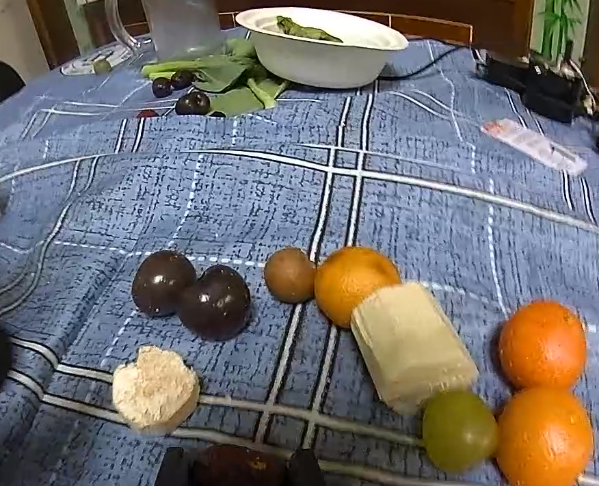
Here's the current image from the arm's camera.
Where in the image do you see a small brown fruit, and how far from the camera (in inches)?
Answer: (240, 474), 4 inches
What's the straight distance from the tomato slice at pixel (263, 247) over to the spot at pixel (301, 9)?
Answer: I can't spot any tomato slice.
